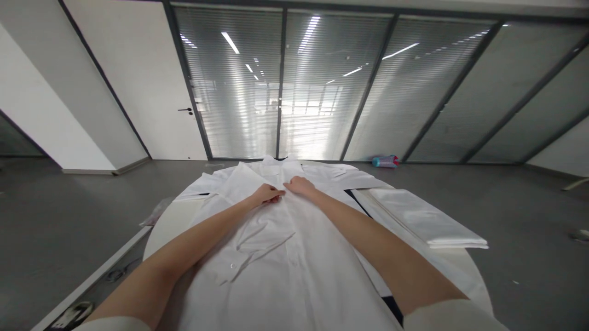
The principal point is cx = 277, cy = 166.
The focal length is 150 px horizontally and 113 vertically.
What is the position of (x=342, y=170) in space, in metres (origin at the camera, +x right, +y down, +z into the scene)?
(0.294, 0.026, 0.663)

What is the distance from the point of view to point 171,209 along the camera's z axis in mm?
429

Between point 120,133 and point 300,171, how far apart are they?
2.71 metres

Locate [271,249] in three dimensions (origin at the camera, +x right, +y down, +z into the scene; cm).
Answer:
(-1.2, 23.8, 31.3)

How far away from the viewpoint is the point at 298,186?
455mm

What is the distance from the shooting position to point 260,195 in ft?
1.37

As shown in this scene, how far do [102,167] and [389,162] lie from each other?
4.22 meters

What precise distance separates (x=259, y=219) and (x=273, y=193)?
109 millimetres

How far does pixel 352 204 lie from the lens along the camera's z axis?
1.522ft

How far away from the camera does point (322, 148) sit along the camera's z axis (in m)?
2.98

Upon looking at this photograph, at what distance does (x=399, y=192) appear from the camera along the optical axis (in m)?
0.50

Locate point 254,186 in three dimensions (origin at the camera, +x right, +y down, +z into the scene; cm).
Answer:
(-8.6, 10.4, 55.0)

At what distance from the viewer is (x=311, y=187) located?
0.42m

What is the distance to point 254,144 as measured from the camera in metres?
4.78

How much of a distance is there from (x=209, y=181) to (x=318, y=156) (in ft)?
8.00

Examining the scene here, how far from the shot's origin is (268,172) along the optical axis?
63.0 centimetres

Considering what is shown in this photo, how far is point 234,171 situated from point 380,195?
0.55 meters
